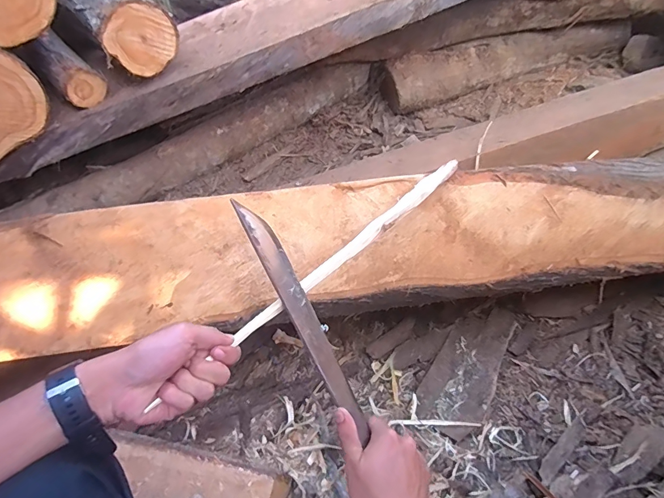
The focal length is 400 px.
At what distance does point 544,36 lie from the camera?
5.249 ft

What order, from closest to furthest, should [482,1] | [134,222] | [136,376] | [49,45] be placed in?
1. [136,376]
2. [134,222]
3. [49,45]
4. [482,1]

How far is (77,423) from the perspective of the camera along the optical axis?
31.9 cm

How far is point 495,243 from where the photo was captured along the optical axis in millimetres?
853

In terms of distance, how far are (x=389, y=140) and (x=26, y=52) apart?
3.669 feet

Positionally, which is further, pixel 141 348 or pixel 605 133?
pixel 605 133

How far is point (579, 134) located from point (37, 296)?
1.44 metres

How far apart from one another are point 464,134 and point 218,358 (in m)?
1.11

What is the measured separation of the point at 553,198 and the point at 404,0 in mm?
718

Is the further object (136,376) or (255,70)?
(255,70)

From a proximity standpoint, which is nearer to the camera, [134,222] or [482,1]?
[134,222]

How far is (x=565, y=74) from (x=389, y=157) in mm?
983

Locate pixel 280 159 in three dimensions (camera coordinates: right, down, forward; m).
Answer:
(-0.188, -0.328, 1.475)

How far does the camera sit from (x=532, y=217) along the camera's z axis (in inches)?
33.90

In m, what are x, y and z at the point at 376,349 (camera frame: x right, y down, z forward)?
(0.111, 0.249, 0.997)

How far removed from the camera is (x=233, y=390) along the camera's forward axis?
0.98 metres

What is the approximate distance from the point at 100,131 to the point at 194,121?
0.41 metres

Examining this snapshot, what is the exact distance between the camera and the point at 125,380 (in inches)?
13.17

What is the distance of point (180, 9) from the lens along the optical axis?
134.2 centimetres

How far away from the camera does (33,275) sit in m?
0.80

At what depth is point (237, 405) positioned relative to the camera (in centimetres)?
95.3

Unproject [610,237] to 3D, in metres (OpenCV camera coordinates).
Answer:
(0.596, -0.024, 0.857)

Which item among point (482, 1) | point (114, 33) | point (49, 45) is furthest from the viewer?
point (482, 1)
